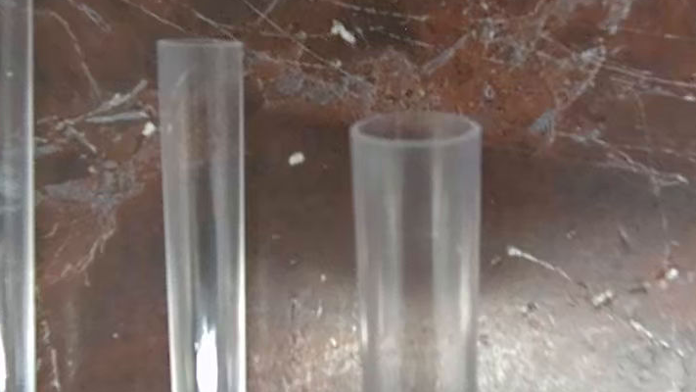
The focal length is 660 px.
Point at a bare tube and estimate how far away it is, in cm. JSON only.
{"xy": [204, 144], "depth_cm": 13.3}
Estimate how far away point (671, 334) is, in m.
0.14
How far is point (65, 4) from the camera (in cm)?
13.0
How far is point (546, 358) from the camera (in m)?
0.14
